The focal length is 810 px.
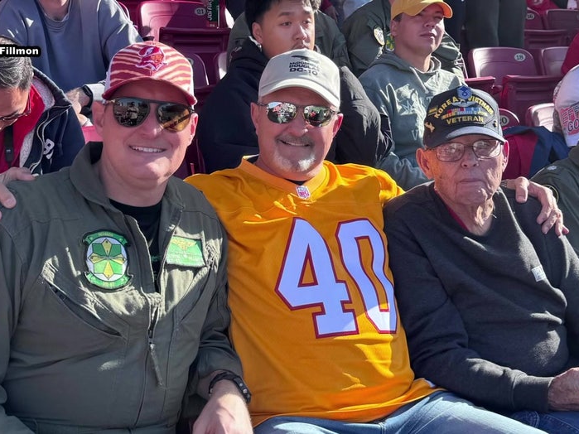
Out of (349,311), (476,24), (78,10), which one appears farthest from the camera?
(476,24)

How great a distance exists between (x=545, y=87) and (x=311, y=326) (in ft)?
14.7

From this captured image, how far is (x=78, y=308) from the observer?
89.1 inches

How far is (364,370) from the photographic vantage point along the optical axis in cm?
261

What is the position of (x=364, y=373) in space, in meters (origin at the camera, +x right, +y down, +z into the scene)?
(0.24, 0.50, 2.61)

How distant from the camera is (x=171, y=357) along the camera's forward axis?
239 centimetres

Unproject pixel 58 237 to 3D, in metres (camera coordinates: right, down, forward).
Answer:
(-0.66, 0.06, 2.30)

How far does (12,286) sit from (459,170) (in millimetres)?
1577

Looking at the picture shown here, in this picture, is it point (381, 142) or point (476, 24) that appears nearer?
point (381, 142)

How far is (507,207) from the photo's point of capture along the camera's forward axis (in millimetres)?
2976

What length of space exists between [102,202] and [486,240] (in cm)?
137

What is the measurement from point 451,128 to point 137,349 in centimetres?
136

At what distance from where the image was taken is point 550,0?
9.64 metres

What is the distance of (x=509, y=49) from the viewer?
710cm

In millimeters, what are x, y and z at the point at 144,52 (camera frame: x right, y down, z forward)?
(-440, -499, 2451)

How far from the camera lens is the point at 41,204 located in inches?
92.0

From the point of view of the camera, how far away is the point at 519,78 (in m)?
6.24

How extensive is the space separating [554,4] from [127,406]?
28.5 ft

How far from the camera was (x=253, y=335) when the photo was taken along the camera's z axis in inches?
105

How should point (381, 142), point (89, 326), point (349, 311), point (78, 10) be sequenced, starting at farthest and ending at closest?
point (78, 10), point (381, 142), point (349, 311), point (89, 326)

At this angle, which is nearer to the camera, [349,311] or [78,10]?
[349,311]

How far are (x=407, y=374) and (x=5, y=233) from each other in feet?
4.44
